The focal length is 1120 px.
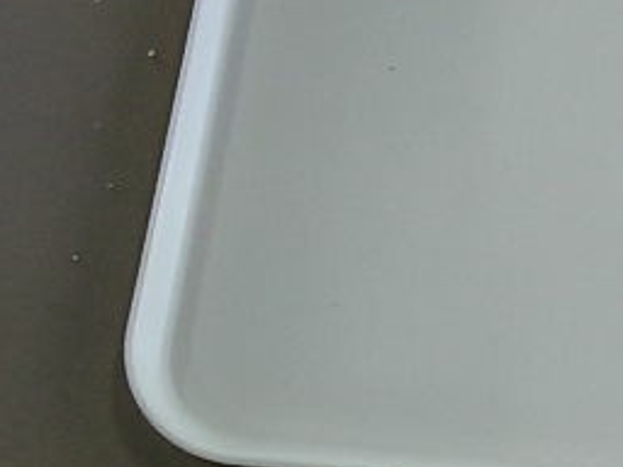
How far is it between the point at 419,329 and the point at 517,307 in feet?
0.09

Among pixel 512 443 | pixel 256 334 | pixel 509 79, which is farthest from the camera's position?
pixel 509 79

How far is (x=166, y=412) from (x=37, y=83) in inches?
4.75

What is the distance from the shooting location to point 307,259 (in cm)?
33.1

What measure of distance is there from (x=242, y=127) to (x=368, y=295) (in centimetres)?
6.8

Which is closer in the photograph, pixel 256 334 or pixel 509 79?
pixel 256 334

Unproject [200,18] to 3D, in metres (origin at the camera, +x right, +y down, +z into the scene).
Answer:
(-0.034, -0.066, 0.357)

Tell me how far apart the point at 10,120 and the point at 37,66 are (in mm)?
20

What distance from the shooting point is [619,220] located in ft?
1.07

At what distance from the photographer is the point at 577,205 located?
0.33 meters

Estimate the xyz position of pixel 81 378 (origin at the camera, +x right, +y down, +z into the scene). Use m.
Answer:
(-0.065, 0.041, 0.322)

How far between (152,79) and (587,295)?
0.496 feet

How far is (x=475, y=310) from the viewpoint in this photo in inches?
12.57

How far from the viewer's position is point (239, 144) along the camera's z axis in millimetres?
349

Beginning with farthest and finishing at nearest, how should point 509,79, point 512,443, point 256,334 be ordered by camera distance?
point 509,79 → point 256,334 → point 512,443

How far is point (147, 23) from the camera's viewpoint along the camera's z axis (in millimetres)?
372

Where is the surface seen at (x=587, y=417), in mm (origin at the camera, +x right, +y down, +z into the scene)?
(76, 50, 303)

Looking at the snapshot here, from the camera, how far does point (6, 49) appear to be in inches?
14.64

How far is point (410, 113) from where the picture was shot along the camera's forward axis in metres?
0.35

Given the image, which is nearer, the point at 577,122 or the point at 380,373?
the point at 380,373

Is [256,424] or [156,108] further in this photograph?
[156,108]

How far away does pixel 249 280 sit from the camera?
329 millimetres

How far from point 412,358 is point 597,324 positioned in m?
0.05
